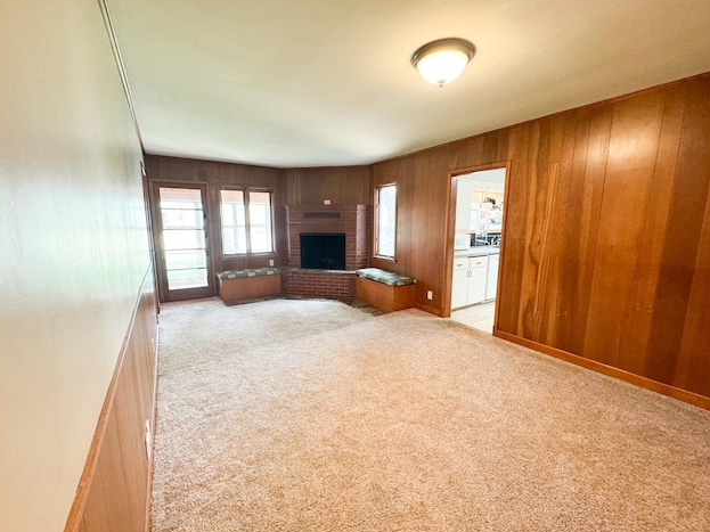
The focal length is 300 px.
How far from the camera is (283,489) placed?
5.28 feet

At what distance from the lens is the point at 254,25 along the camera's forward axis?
1.68 metres

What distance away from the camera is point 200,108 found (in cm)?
290

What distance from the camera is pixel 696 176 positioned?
7.48 ft

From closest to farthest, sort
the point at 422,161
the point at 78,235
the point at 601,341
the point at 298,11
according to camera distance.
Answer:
the point at 78,235, the point at 298,11, the point at 601,341, the point at 422,161

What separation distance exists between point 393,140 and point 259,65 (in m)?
2.22

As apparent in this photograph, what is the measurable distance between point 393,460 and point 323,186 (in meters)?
4.94

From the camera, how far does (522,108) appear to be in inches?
113

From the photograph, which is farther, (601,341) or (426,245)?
(426,245)

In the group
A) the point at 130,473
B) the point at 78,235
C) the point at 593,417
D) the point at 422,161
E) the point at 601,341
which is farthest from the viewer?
the point at 422,161

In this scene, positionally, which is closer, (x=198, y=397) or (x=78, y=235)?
(x=78, y=235)

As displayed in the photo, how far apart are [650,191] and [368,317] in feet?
10.8

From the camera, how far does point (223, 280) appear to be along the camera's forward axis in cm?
525

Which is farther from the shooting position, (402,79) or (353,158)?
(353,158)

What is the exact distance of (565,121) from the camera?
2.94 m

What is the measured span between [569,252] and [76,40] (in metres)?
3.68

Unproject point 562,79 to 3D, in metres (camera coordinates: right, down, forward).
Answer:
(1.57, -1.42, 2.28)

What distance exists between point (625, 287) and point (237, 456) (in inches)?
132

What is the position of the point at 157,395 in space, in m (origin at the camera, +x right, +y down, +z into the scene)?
(-1.59, 1.05, 2.43)

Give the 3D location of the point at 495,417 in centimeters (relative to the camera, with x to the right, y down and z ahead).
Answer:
(102, 111, 220)

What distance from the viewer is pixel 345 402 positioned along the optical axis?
2.35 metres

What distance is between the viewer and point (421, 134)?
3.71 metres

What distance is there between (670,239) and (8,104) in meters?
3.62
